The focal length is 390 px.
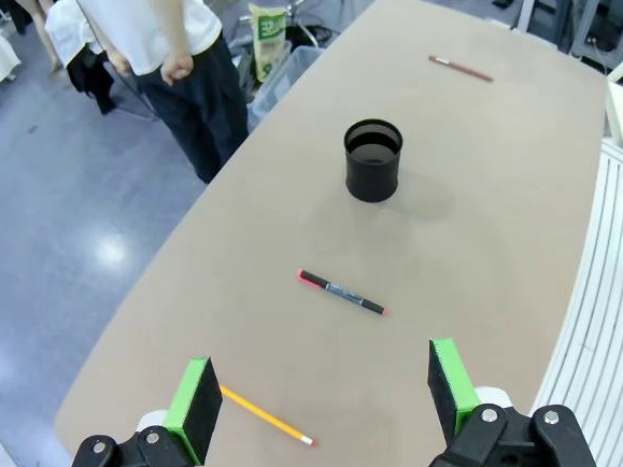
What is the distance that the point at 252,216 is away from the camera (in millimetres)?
613

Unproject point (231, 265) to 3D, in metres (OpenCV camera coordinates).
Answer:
(-0.120, 0.047, 0.579)

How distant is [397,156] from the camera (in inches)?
20.32

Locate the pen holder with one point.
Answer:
(374, 161)

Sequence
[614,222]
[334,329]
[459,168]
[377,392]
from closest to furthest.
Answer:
[377,392], [334,329], [459,168], [614,222]

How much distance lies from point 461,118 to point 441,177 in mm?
143

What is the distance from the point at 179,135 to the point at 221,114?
0.26 m

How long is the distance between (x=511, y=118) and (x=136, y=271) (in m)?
1.62

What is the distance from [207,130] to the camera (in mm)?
1434

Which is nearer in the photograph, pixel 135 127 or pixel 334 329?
pixel 334 329

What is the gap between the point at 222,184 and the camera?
0.65 meters

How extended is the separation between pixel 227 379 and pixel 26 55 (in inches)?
174.88

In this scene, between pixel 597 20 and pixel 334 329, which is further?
pixel 597 20

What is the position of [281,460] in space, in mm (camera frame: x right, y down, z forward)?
(-40, 291, 444)

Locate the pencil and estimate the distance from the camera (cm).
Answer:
(267,416), 46.7 cm

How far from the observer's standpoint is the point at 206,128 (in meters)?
1.42

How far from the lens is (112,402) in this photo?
50.0 cm

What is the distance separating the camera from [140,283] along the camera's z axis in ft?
1.92

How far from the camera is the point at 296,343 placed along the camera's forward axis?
0.51m
